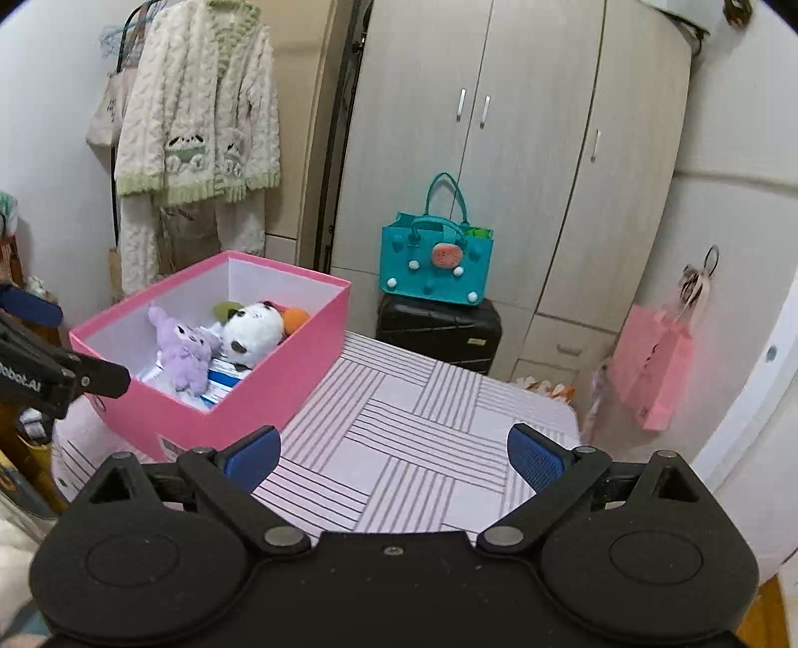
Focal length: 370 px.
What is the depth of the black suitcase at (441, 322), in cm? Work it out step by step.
Actual size: about 35.6 cm
Edges: (379, 303), (500, 341)
Apparent size = sqrt((500 - 379)^2 + (341 - 303)^2) = 127 px
Depth = focal length * actual size / apparent size = 370 * 35.6 / 127 = 103.7 cm
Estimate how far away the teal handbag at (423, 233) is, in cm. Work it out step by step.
Actual size: about 29.6 cm
Edges: (383, 227), (493, 244)
Apparent size = sqrt((493 - 383)^2 + (244 - 227)^2) = 111 px
Depth = focal length * actual size / apparent size = 370 * 29.6 / 111 = 98.7 cm
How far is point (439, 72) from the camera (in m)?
0.867
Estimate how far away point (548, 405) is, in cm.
50.7
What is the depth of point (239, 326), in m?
0.394
